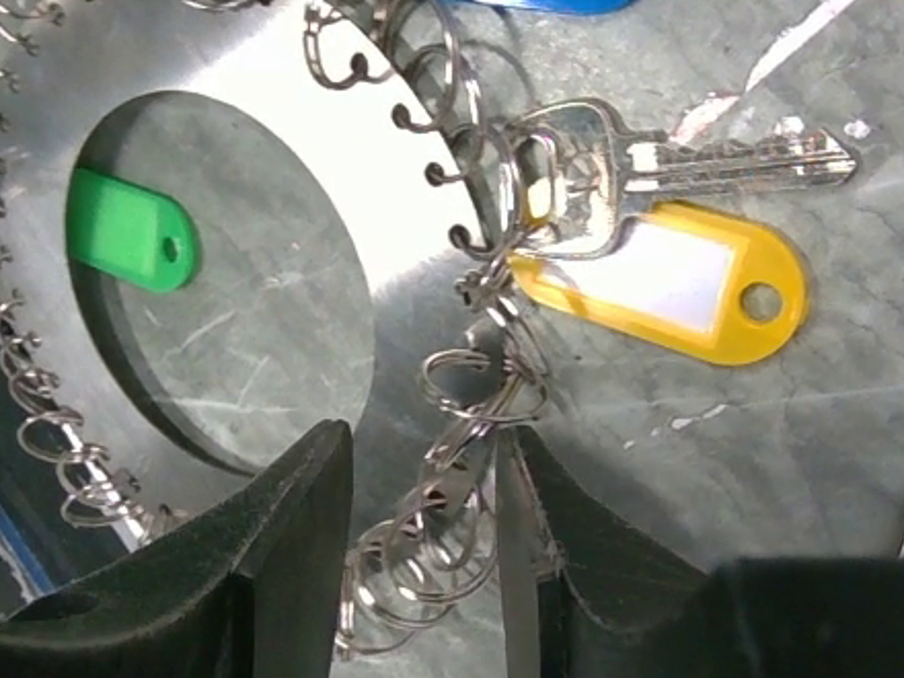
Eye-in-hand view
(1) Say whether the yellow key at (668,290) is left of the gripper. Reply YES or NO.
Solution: NO.
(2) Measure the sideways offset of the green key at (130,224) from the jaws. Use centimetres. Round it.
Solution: Left: 7 cm.
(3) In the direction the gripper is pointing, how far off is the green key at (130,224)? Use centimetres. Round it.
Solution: 7 cm.
